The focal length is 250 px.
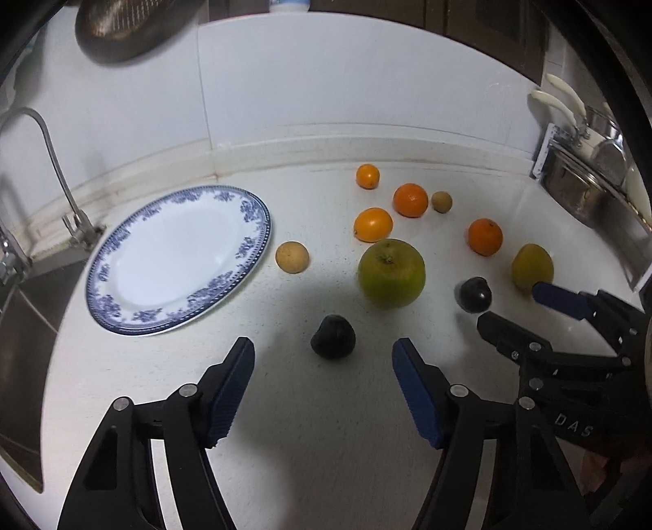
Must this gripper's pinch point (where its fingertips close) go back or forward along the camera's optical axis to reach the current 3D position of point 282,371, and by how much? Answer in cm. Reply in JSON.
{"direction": "forward", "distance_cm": 2.2}

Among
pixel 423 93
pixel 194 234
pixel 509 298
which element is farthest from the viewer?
pixel 423 93

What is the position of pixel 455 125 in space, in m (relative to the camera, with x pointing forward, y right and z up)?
(0.355, 0.246, 0.280)

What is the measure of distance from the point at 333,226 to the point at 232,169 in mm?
204

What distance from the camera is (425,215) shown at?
0.274 meters

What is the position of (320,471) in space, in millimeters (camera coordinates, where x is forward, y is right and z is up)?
(110, -1, -109)

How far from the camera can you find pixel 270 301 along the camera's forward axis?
0.189 meters

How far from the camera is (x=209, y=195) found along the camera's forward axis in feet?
0.924

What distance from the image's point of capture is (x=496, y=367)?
14.8 cm

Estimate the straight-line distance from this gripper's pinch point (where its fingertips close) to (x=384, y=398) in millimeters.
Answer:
57

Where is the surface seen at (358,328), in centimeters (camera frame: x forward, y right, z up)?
(17.5, 2.5, -3.7)

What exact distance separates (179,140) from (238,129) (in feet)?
0.310

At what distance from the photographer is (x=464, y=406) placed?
0.063 m

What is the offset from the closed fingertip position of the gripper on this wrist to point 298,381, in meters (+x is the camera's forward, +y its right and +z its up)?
(0.018, -0.015, -0.031)

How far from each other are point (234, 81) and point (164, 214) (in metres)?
0.205

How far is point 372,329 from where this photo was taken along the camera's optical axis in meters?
0.175

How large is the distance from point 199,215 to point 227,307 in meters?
0.142

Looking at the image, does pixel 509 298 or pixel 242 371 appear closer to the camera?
pixel 242 371

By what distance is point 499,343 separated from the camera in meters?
0.109

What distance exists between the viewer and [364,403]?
13.9cm

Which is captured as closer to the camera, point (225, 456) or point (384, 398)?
point (225, 456)

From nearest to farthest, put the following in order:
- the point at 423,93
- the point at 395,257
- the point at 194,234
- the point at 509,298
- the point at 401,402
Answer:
the point at 401,402 → the point at 395,257 → the point at 509,298 → the point at 194,234 → the point at 423,93

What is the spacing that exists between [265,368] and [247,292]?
0.067m

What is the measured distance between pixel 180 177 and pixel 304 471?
400mm

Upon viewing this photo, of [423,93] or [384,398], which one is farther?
[423,93]

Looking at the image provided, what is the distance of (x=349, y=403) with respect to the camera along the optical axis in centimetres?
13.9

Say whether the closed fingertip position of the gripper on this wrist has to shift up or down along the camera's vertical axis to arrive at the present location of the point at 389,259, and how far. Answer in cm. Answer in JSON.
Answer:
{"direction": "up", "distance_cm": 4.6}
